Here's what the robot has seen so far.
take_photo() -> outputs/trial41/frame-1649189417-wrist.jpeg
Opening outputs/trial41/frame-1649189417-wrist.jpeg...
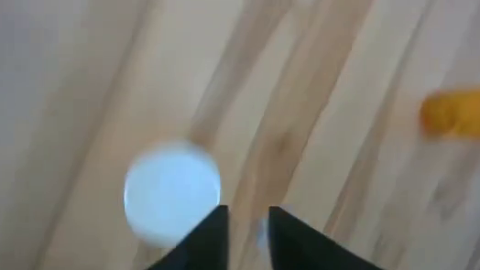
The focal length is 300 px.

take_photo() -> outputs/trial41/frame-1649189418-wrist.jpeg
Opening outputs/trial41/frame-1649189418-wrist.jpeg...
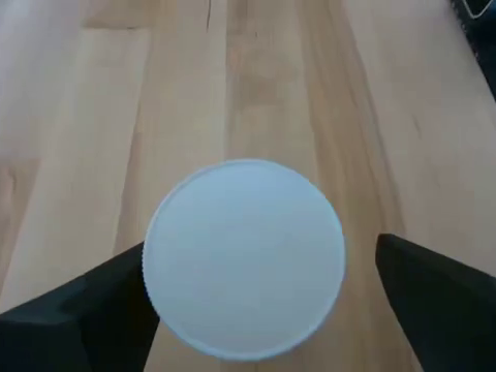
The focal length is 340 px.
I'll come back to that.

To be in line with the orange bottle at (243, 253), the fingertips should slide 11 millimeters left.
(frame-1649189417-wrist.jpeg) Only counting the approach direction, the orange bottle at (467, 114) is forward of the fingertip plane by 146 millimeters.
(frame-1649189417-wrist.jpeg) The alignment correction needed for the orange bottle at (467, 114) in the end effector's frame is 191 millimeters right and 12 millimeters up.
